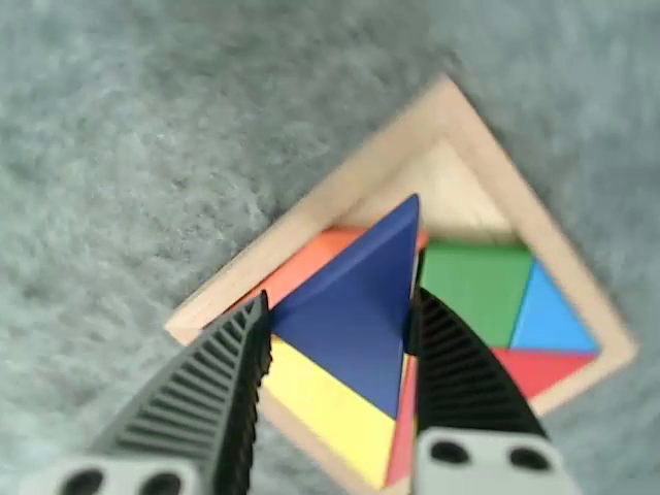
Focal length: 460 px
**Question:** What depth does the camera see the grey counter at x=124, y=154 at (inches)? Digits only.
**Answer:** 5.8

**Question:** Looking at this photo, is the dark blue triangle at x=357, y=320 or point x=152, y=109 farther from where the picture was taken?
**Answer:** point x=152, y=109

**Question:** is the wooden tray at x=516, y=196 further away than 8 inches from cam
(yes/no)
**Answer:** no

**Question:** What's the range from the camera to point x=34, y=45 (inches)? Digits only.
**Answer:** 5.3

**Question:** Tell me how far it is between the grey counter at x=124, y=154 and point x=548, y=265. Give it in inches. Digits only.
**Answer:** 5.5

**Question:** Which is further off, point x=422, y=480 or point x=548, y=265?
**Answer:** point x=548, y=265

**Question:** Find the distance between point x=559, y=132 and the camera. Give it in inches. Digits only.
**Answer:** 5.7

